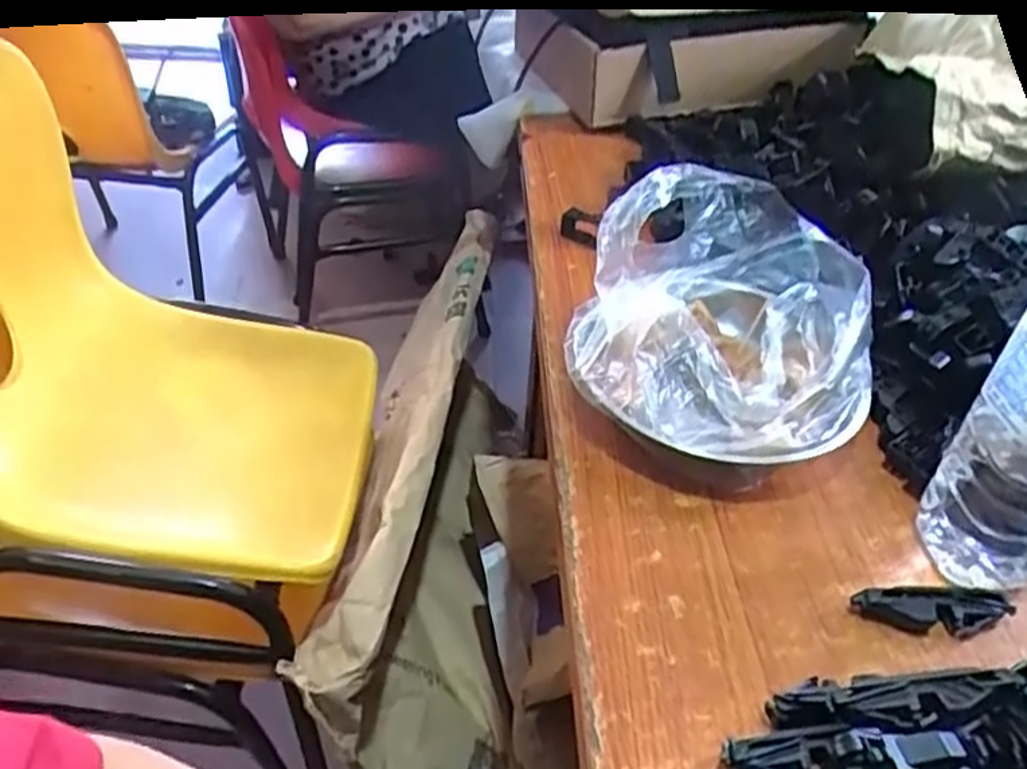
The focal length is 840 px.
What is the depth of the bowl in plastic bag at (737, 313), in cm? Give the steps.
Edges: (566, 335), (872, 335)
Actual size ≈ 21.2 cm
Apparent size = 872 - 566 = 306 px
Depth = focal length × actual size / apparent size = 840 × 21.2 / 306 = 58.2 cm
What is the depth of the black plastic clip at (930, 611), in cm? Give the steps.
Edges: (849, 599), (1014, 613)
Actual size ≈ 8.6 cm
Apparent size = √((1014 - 849)² + (613 - 599)²) = 166 px
Depth = focal length × actual size / apparent size = 840 × 8.6 / 166 = 43.5 cm
